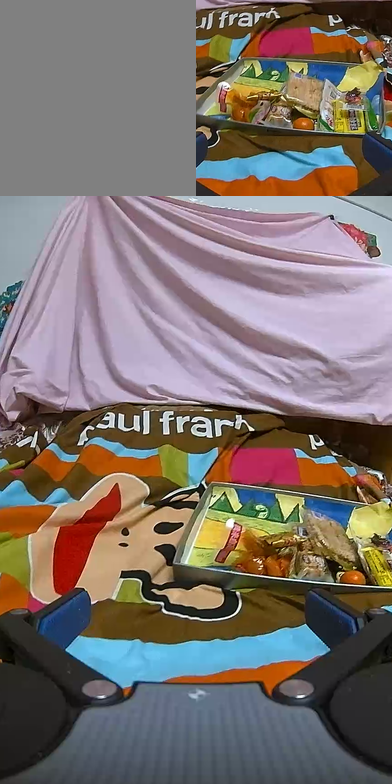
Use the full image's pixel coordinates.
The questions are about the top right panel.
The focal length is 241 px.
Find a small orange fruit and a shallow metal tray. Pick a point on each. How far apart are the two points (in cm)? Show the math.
Small orange fruit: at (303, 123), depth ~ 36.1 cm
Shallow metal tray: at (204, 118), depth ~ 41.3 cm
Difference in the image plane ~ 17.4 cm
Depth difference = 41.3 - 36.1 = 5.2 cm
Total distance = sqrt(difference in the image plane**2 + depth difference**2) = sqrt(17.4**2 + 5.2**2) = 18.2 cm
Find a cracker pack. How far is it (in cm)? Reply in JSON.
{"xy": [304, 91], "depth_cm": 43.7}
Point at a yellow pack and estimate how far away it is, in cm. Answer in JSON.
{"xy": [348, 119], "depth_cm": 37.3}
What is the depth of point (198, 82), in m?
0.555
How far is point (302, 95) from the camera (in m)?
0.427
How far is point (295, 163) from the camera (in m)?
0.313
